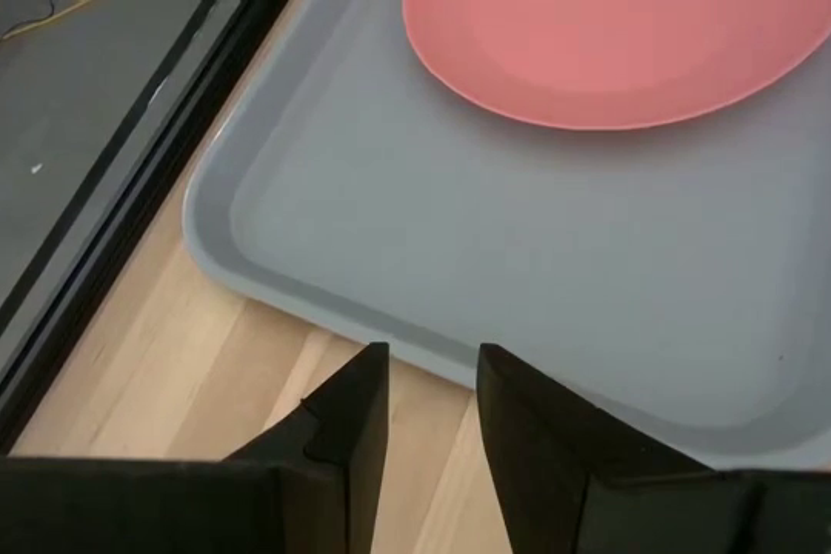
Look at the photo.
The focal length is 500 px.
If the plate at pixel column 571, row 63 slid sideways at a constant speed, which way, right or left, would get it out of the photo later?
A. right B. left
B
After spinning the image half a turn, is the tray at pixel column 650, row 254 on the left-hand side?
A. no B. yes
B
